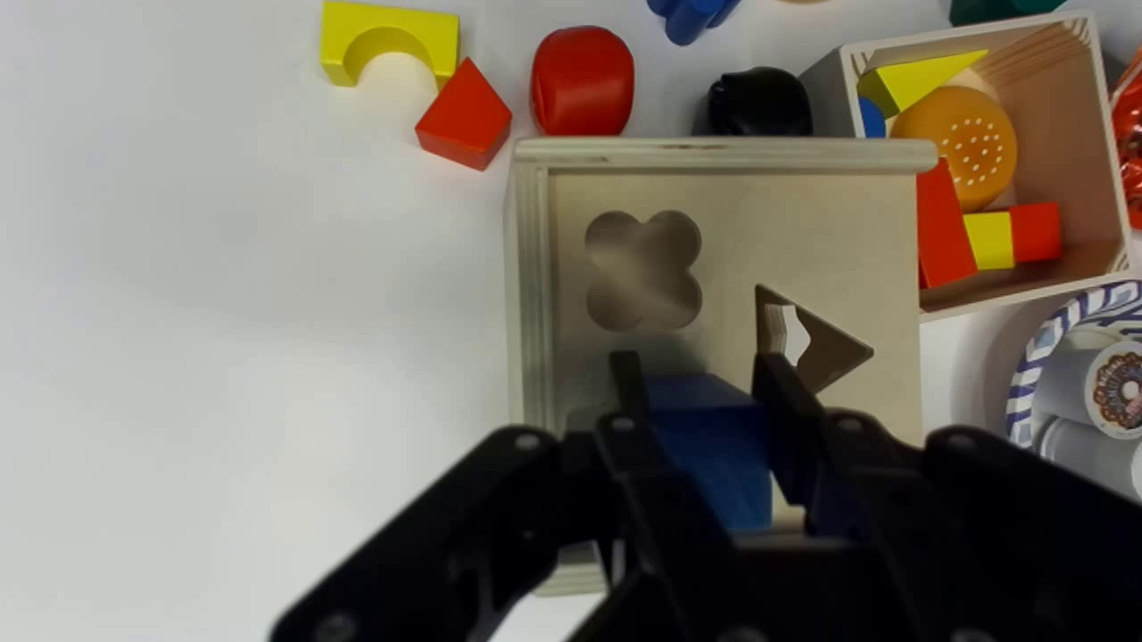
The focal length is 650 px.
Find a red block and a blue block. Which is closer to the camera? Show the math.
Red block: pixel (466, 123), depth ≈ 29.3 cm
Blue block: pixel (707, 417), depth ≈ 14.8 cm
Compare the depths: 14.8 < 29.3
Closer to the camera: blue block
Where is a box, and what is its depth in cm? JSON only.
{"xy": [1037, 72], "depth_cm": 34.2}
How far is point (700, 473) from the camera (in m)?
0.147
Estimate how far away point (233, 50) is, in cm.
31.5
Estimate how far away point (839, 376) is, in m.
0.224
